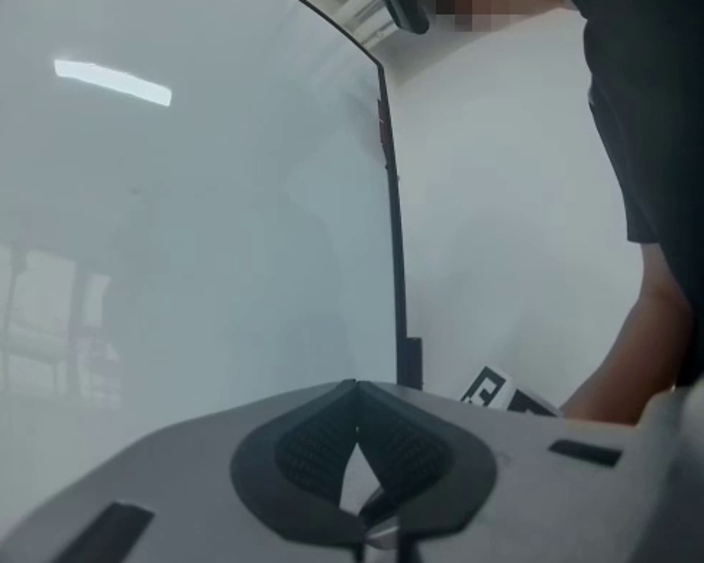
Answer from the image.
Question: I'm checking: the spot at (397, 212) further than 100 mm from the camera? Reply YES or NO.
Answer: YES

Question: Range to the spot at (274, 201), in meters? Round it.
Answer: 0.18 m

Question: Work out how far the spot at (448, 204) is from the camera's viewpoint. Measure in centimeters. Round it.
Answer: 80 cm

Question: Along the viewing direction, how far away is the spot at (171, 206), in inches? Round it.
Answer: 5 in

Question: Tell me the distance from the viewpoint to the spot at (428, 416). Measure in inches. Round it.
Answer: 3 in

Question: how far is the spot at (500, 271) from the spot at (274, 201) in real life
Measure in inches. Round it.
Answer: 29 in

